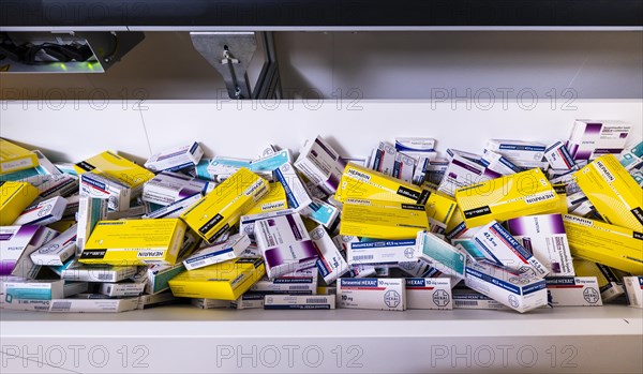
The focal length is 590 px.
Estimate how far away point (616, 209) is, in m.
0.775
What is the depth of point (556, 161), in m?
0.846
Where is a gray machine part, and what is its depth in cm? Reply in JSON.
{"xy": [239, 60], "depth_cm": 89.7}
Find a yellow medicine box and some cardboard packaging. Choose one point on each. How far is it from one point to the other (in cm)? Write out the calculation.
Yellow medicine box: at (134, 242), depth ~ 74.6 cm
Cardboard packaging: at (507, 197), depth ~ 78.7 cm
Gap across the image ~ 48.6 cm
Depth gap = 78.7 - 74.6 = 4.1 cm
Total distance = sqrt(gap across the image**2 + depth gap**2) = sqrt(48.6**2 + 4.1**2) = 48.8 cm
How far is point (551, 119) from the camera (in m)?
0.863
